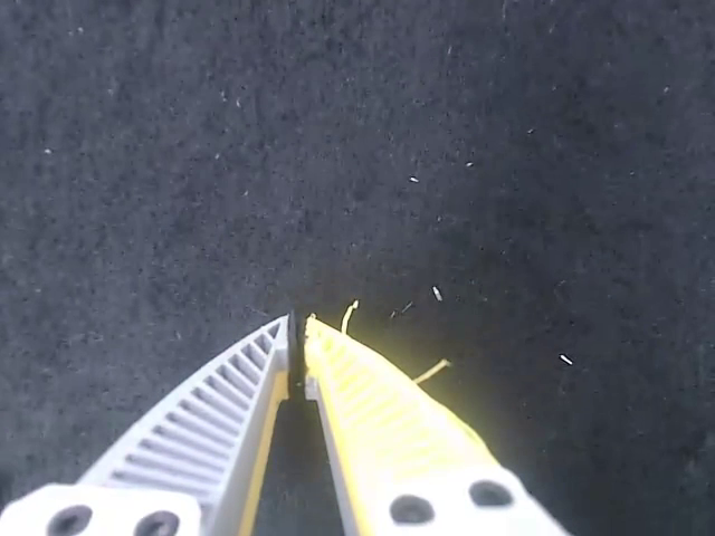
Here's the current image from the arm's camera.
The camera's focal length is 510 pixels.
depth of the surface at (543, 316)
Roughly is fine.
14cm
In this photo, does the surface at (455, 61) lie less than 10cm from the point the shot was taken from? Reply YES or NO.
NO
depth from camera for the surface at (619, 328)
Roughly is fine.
14cm
